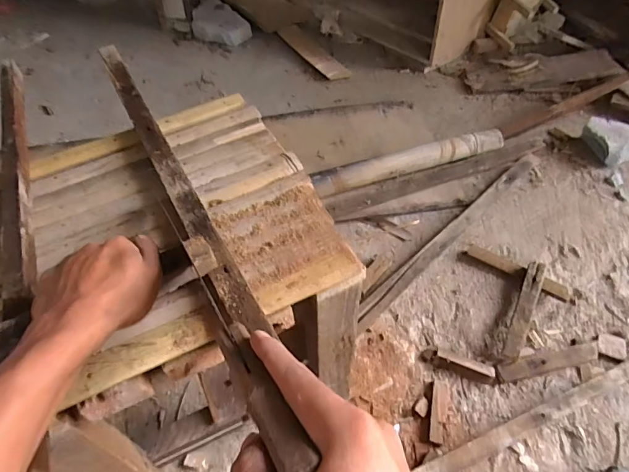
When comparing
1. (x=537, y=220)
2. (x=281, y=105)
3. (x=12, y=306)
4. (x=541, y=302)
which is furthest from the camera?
(x=281, y=105)

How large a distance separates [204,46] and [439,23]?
0.878m

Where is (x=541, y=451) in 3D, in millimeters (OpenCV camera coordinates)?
(386, 367, 725)

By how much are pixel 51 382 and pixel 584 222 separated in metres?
1.075

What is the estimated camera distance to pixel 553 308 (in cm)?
87.2

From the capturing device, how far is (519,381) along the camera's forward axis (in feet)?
2.621

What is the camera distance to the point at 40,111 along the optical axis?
4.528ft

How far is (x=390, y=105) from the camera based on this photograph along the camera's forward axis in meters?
1.304

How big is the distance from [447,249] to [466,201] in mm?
154

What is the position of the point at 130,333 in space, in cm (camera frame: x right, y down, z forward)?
(-17.6, 9.3, 40.9)

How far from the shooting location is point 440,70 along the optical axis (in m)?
1.437

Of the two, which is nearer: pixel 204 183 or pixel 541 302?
pixel 204 183

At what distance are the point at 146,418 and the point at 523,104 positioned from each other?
1.279 m

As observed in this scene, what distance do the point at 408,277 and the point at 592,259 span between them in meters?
0.414

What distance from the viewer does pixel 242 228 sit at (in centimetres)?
49.2

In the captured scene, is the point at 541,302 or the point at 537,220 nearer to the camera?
the point at 541,302

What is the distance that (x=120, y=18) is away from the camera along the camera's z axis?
1.894 metres

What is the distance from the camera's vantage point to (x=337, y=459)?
0.175 m

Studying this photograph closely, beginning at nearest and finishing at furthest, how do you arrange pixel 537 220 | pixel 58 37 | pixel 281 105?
pixel 537 220, pixel 281 105, pixel 58 37

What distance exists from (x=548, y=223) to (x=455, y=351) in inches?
15.89

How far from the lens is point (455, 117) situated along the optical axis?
4.152 ft

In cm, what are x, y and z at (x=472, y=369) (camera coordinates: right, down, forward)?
(29.6, 24.9, 79.9)

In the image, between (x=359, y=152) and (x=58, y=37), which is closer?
(x=359, y=152)
